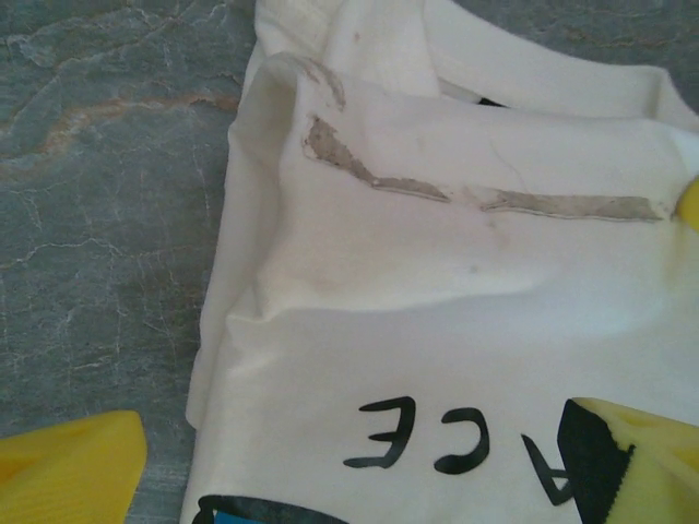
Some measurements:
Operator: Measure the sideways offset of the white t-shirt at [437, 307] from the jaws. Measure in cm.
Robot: right 2.9 centimeters
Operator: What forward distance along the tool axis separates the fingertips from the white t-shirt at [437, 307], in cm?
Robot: 5.4 centimeters
